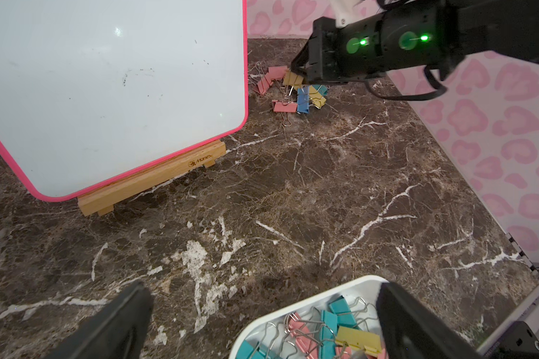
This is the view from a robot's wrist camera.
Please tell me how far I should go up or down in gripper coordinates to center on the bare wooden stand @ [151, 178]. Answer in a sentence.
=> For the arm to point straight at the bare wooden stand @ [151, 178], its up/down shift in the tool frame is 7 centimeters down.
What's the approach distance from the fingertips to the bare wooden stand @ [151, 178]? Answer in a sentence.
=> The bare wooden stand @ [151, 178] lies ahead of the gripper tips, along the gripper axis, by 20 centimeters.
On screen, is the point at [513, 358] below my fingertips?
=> Yes.
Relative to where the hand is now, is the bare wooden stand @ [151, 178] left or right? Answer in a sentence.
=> In this image, the bare wooden stand @ [151, 178] sits on the gripper's left.
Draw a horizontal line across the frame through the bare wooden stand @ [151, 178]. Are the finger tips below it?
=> Yes.
